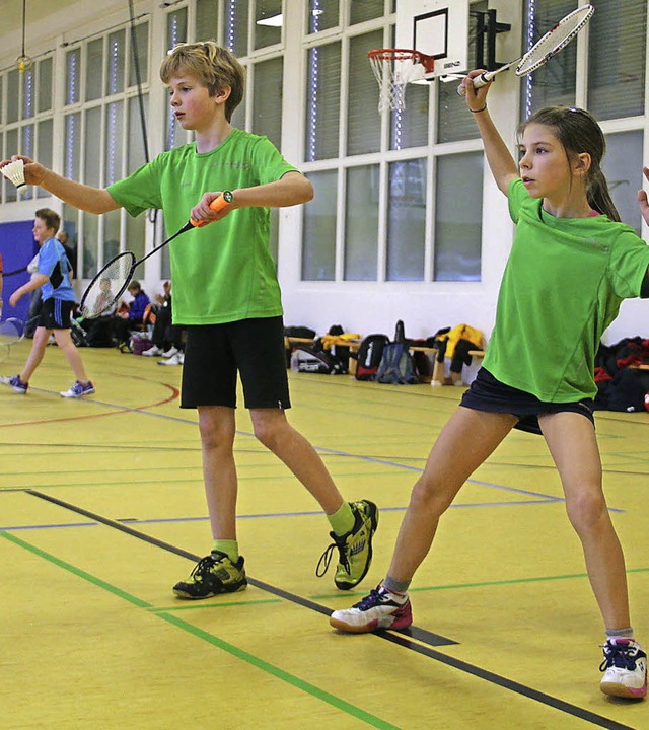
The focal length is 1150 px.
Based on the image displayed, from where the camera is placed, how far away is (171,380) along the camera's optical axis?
48.0ft

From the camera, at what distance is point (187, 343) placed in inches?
162

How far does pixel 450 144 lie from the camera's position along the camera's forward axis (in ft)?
52.0

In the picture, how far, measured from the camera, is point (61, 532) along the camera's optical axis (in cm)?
493

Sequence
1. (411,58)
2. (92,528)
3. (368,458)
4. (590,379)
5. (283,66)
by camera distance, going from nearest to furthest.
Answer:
(590,379) → (92,528) → (368,458) → (411,58) → (283,66)

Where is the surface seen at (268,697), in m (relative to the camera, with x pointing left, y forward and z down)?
(0.14, 2.90, 0.84)

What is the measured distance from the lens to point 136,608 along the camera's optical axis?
3.74m

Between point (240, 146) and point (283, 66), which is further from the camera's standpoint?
point (283, 66)

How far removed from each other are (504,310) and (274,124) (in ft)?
55.4

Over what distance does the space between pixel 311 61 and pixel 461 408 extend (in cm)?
1605

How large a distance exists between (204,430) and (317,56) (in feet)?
50.4

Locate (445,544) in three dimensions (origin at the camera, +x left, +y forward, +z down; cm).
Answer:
(-51, 487, 76)

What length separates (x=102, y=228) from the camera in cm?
2494

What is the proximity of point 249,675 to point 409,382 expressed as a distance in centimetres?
1243

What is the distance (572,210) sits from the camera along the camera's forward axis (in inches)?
130

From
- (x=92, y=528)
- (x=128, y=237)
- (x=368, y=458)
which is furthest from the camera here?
(x=128, y=237)

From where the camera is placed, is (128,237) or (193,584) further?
(128,237)

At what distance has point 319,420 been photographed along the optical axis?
1023 cm

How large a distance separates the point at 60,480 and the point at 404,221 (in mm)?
11205

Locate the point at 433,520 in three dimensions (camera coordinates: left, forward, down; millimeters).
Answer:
(-330, 3482, 471)

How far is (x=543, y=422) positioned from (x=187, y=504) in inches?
112

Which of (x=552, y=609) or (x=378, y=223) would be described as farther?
(x=378, y=223)

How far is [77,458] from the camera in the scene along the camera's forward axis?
7.26 m
